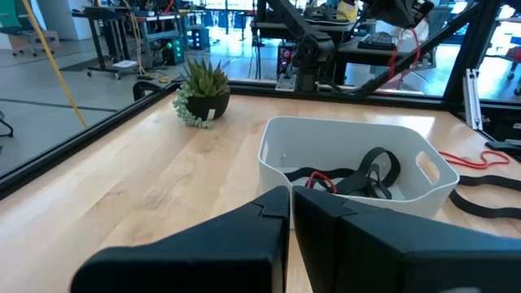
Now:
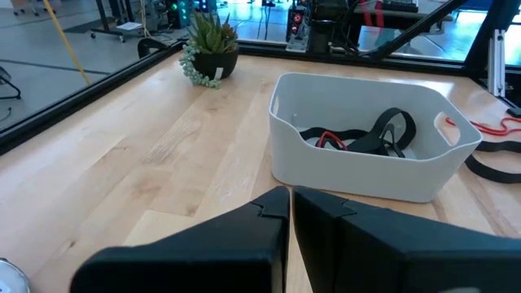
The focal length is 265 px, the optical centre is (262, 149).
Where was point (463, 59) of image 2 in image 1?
[442, 95]
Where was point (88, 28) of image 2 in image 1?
[85, 66]
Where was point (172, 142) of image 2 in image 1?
[165, 185]
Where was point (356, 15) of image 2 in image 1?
[340, 53]
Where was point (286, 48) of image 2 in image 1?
[276, 87]
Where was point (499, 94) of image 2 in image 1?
[477, 127]
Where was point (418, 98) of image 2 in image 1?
[399, 138]
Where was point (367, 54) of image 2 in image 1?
[352, 91]
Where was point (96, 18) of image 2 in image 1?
[93, 57]
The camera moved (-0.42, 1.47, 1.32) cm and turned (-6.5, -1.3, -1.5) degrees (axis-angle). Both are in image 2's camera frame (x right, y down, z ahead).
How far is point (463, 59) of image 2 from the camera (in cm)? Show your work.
Match in image 1: (442, 95)
Lens distortion: small
Without the rotation = (442, 95) rotated by (6.5, 1.3, 1.5) degrees = (458, 67)
Shift in y = 67 − 59 = 8 px, too small to triangulate
Depth ≈ 64.6 cm
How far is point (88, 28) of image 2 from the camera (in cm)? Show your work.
Match in image 1: (85, 66)
Lens distortion: small
Without the rotation = (85, 66) rotated by (6.5, 1.3, 1.5) degrees = (89, 28)
Shift in x = 89 − 88 = 1 px, too small to triangulate
Depth ≈ 402.3 cm
